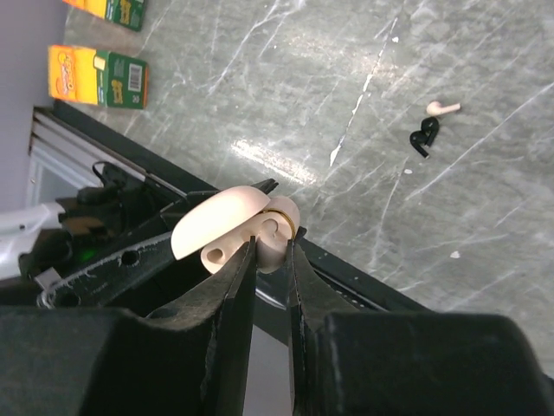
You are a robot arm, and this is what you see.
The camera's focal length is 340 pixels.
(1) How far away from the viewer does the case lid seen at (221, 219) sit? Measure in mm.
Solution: Depth: 138 millimeters.
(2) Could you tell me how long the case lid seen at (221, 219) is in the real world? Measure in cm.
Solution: I make the case lid seen at (221, 219) about 4.7 centimeters.
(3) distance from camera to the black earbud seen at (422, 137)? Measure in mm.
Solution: Its depth is about 363 millimeters.
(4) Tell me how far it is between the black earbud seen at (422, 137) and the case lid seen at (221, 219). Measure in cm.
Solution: Approximately 29.5 centimeters.
